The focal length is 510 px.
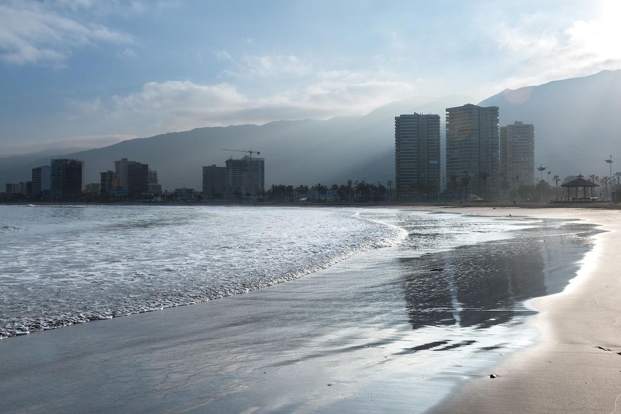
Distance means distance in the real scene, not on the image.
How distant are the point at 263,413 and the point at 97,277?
33.0 ft

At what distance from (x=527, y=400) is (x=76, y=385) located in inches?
159

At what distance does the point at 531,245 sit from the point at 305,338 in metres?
15.8

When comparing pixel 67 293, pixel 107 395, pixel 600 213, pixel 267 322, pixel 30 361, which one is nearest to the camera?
pixel 107 395

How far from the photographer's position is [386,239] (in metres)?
24.5

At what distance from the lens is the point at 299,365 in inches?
212

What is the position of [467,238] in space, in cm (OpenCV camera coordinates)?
(766, 153, 2461)

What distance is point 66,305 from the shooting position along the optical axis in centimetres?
950

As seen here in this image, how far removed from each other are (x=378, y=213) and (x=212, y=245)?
170ft

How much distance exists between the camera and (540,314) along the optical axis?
24.7 feet

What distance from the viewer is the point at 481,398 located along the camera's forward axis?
4.06 metres

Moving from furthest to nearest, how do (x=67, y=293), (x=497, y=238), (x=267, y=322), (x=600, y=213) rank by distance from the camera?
(x=600, y=213) → (x=497, y=238) → (x=67, y=293) → (x=267, y=322)

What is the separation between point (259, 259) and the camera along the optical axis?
53.9ft

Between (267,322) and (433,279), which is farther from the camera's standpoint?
(433,279)

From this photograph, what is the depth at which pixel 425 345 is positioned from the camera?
5.95 metres

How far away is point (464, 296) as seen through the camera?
30.6ft

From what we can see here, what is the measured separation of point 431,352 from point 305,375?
1.52 metres

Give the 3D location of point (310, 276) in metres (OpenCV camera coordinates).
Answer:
(0.02, 1.69, 12.68)

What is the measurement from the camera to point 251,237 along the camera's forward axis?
26.1 meters

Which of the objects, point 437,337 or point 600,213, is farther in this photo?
point 600,213

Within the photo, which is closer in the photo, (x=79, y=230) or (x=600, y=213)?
(x=79, y=230)

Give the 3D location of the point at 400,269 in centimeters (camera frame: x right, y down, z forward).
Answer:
(241, 164, 1355)

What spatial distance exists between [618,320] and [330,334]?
3866 millimetres
